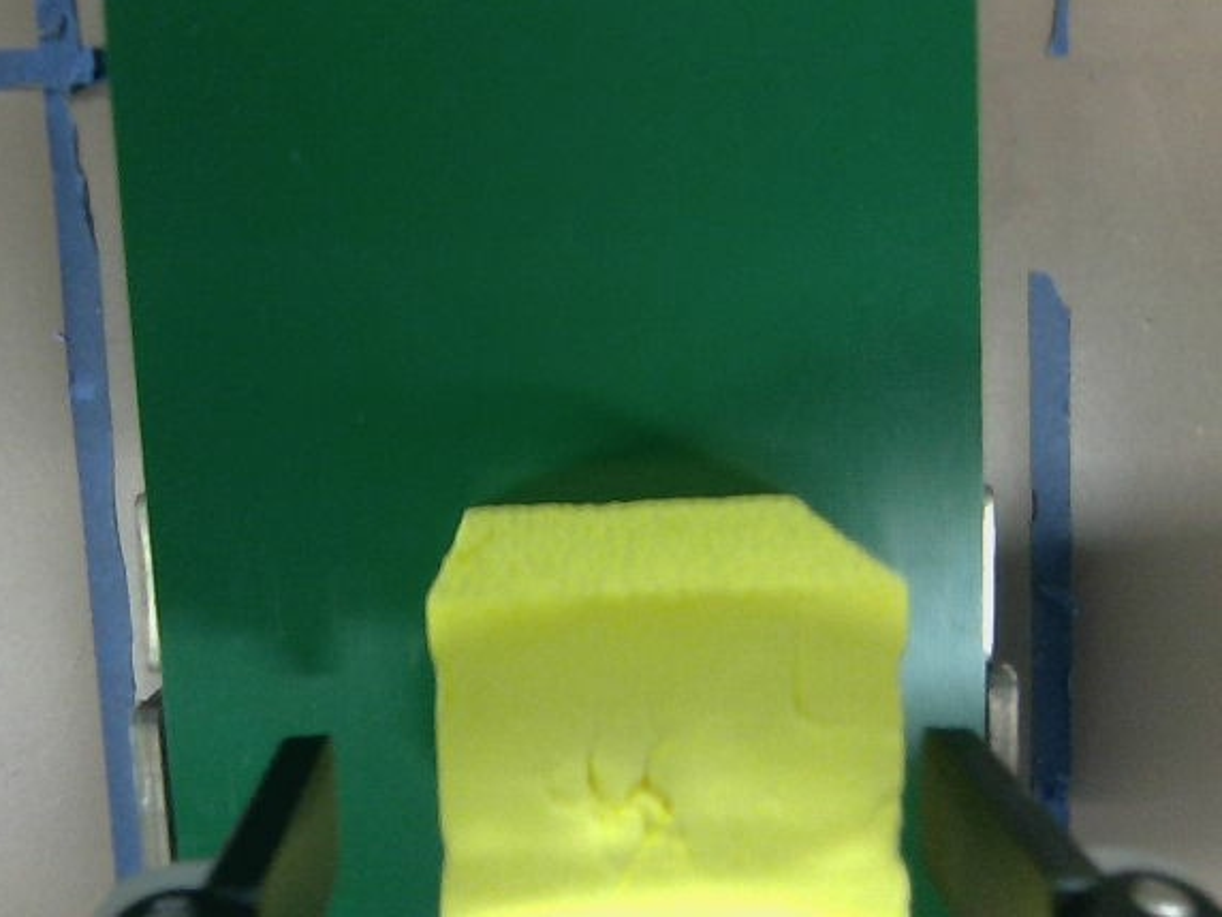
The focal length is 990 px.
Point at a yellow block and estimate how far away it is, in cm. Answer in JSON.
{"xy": [665, 723], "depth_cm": 13.3}
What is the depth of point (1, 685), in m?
0.256
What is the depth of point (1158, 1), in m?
0.237
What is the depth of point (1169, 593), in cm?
25.1
